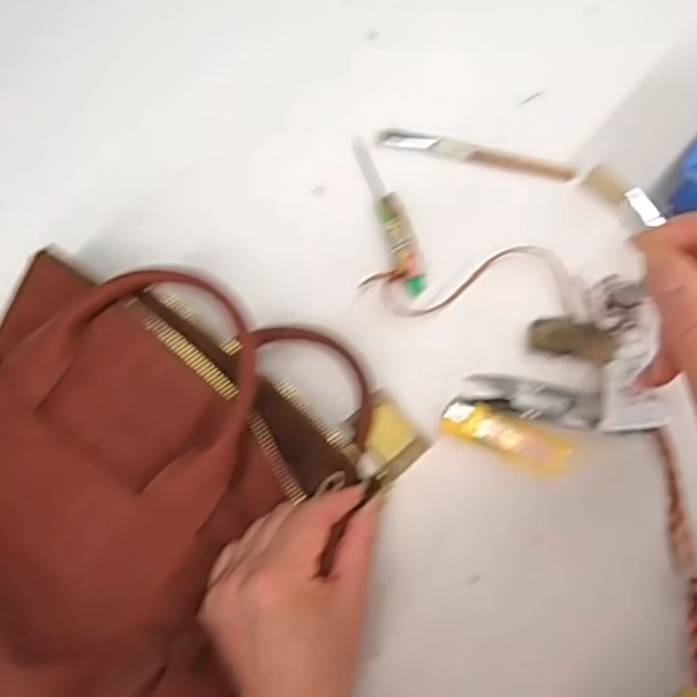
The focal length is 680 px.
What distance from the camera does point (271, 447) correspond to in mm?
395

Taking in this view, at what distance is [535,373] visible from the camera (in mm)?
405

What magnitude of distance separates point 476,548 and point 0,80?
1.733 ft

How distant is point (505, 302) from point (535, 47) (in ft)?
0.601

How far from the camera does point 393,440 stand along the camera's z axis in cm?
41.5

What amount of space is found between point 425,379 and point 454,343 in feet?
0.094

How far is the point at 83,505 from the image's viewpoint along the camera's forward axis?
14.58 inches

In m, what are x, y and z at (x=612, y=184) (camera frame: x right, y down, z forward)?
(0.172, -0.106, 0.413)

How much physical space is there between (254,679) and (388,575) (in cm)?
9.5

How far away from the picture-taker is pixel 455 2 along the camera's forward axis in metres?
0.452

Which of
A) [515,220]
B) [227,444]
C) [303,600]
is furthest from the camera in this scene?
[515,220]

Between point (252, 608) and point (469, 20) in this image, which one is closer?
point (252, 608)

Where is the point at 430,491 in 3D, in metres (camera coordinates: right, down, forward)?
(0.052, 0.084, 0.411)

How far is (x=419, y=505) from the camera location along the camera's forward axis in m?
0.412

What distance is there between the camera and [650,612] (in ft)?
1.224

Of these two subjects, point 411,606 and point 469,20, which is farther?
point 469,20

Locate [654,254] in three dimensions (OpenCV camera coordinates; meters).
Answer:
(0.117, -0.036, 0.242)

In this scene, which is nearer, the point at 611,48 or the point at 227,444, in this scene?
the point at 227,444

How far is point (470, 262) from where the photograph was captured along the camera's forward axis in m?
0.421

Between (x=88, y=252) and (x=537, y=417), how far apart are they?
0.302m

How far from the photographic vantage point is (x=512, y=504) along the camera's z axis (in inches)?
15.75

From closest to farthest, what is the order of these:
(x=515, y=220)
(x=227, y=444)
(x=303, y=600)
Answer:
1. (x=303, y=600)
2. (x=227, y=444)
3. (x=515, y=220)

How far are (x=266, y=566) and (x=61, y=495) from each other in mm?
111
